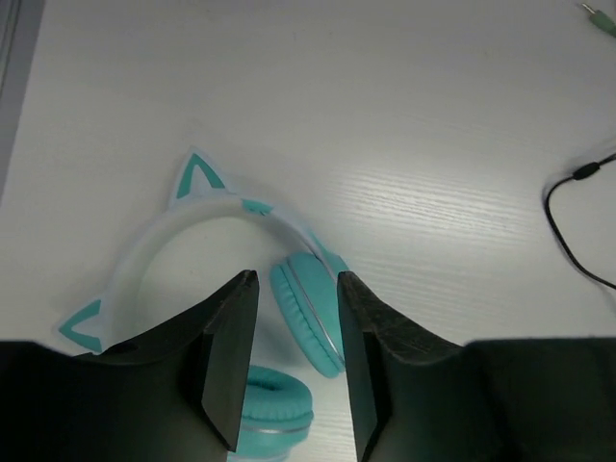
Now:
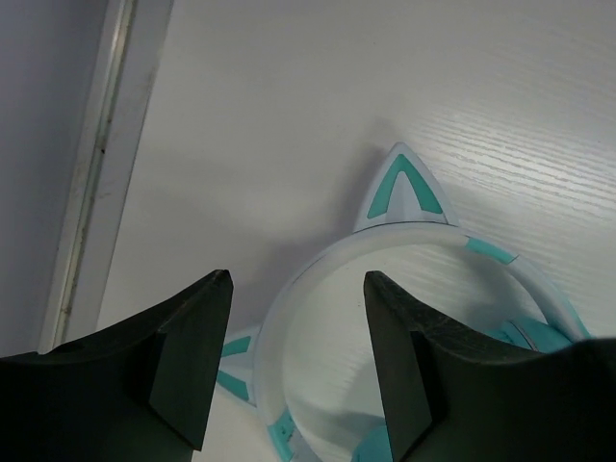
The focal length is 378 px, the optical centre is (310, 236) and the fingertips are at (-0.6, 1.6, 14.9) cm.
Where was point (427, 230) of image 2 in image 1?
[216, 199]
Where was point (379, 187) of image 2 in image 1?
[182, 176]
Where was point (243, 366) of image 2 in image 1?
[95, 324]
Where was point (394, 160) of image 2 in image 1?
[190, 157]
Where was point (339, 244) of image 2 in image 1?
[160, 219]
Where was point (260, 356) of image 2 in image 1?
[108, 314]
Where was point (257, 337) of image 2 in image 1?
[105, 299]
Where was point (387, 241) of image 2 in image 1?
[193, 212]
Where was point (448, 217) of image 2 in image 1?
[228, 189]
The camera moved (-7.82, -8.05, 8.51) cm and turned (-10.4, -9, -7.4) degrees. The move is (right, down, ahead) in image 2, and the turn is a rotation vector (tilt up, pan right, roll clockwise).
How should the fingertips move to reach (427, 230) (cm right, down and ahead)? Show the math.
Match in image 1: (216, 199)
Lens distortion: small
Without the rotation = (216, 199) rotated by (10.4, 9, 7.4) degrees = (285, 121)
Parallax in x = 285 - 427 = -142 px
Pixels from centre = 285 - 310 = -25 px
Depth = (focal length * move right - pixels from centre * move ahead) / parallax = (378 * (-7.82) - (-25) * 8.51) / (-142) = (-2955.96 - (-212.75)) / (-142) = -2743.21 / (-142) = 19.3 cm
Right of the camera = (x - centre x) * depth / focal length = (427 - 310) * 19.3 / 378 = 6.0 cm
Down from the camera = (y - centre y) * depth / focal length = (230 - 236) * 19.3 / 378 = -0.3 cm
Offset = (right, down, depth) - fingertips = (6.0, -0.3, 19.3) - (-0.6, 1.6, 14.9) = (6.6, -1.9, 4.4) cm
Between the fingers? no
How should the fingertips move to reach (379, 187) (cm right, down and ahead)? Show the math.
Match in image 1: (182, 176)
Lens distortion: small
Without the rotation = (182, 176) rotated by (10.4, 9, 7.4) degrees = (254, 94)
Parallax in x = 254 - 379 = -125 px
Pixels from centre = 254 - 310 = -56 px
Depth = (focal length * move right - pixels from centre * move ahead) / parallax = (378 * (-7.82) - (-56) * 8.51) / (-125) = (-2955.96 - (-476.56)) / (-125) = -2479.4 / (-125) = 19.8 cm
Right of the camera = (x - centre x) * depth / focal length = (379 - 310) * 19.8 / 378 = 3.6 cm
Down from the camera = (y - centre y) * depth / focal length = (187 - 236) * 19.8 / 378 = -2.6 cm
Offset = (right, down, depth) - fingertips = (3.6, -2.6, 19.8) - (-0.6, 1.6, 14.9) = (4.2, -4.2, 4.9) cm
Between the fingers? no
